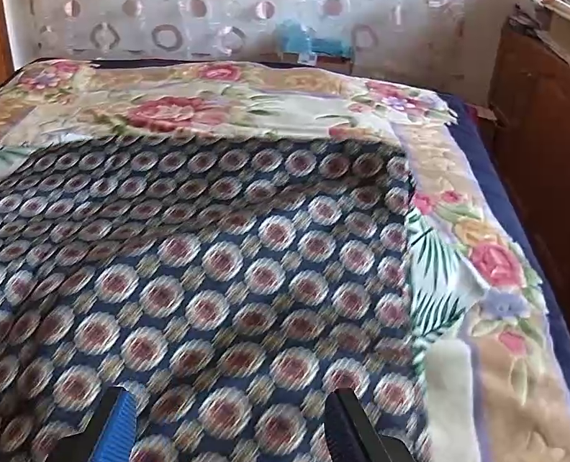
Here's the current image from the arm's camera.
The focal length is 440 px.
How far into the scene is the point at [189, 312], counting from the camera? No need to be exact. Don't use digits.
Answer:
seven inches
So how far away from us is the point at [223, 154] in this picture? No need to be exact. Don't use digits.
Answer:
ten inches
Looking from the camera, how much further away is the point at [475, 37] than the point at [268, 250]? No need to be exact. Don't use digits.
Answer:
sixty-one inches
